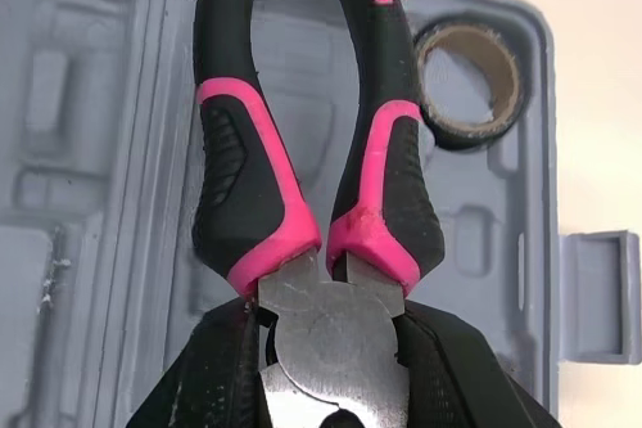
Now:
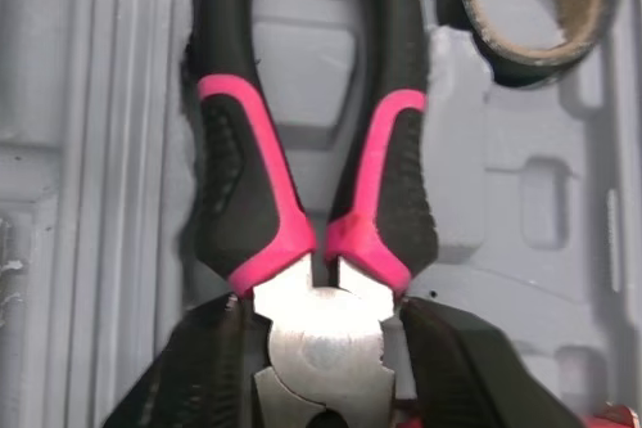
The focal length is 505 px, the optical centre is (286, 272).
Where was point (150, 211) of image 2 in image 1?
[170, 228]
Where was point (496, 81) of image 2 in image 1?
[438, 146]
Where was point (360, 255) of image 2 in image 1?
moved
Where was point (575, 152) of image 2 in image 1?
[498, 203]
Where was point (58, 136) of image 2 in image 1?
[105, 168]
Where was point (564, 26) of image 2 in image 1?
[493, 107]
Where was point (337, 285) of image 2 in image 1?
moved
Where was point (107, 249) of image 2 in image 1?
[137, 254]
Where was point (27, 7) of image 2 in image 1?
[87, 71]
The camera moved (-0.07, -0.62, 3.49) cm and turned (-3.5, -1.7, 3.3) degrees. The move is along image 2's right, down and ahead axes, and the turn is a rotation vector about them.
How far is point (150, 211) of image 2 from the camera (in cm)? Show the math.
Match in image 1: (170, 228)
Lens distortion: small
With the camera's turn undone = (170, 228) rotated by (3.5, 1.7, -3.3) degrees = (182, 203)
Disparity in x = 182 - 150 = 32 px
Pixels from centre = 182 - 286 = -104 px
Depth = (focal length · move right - pixels from centre · move ahead) / disparity = (505 · (-0.07) - (-104) · 3.49) / 32 = (-35.35 - (-362.96)) / 32 = 327.61 / 32 = 10.2 cm
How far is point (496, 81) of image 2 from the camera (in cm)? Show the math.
Match in image 1: (438, 146)
Lens distortion: small
With the camera's turn undone = (438, 146) rotated by (3.5, 1.7, -3.3) degrees = (449, 102)
Disparity in x = 449 - 496 = -47 px
Pixels from centre = 449 - 286 = 163 px
Depth = (focal length · move right - pixels from centre · move ahead) / disparity = (505 · (-0.07) - 163 · 3.49) / (-47) = (-35.35 - 568.87) / (-47) = -604.22 / (-47) = 12.9 cm
